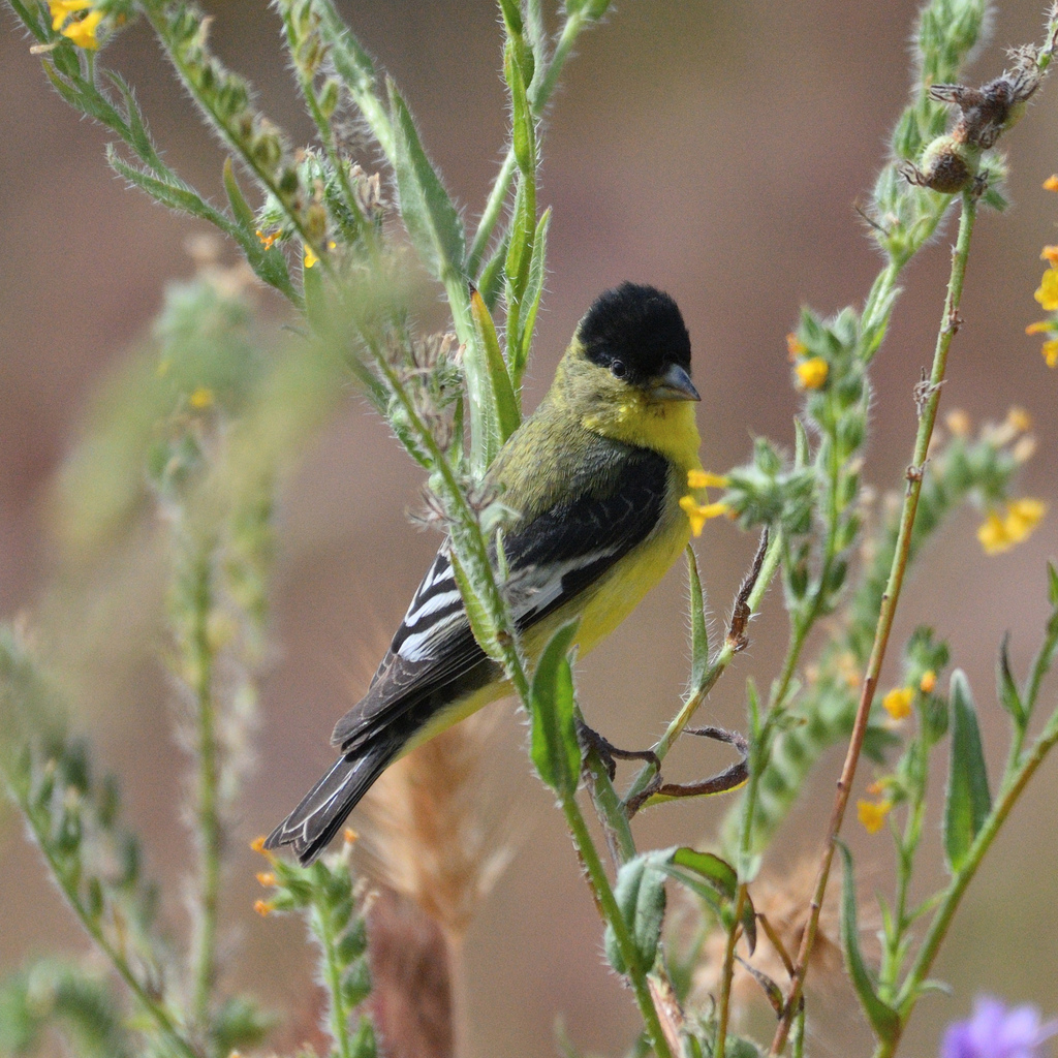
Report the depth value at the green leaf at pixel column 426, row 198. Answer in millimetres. 289 millimetres
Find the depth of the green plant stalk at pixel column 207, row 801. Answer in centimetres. 32.0 centimetres
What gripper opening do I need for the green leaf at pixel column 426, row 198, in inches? 0.3 inches
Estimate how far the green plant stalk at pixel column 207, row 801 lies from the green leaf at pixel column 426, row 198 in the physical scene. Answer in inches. 4.3 inches
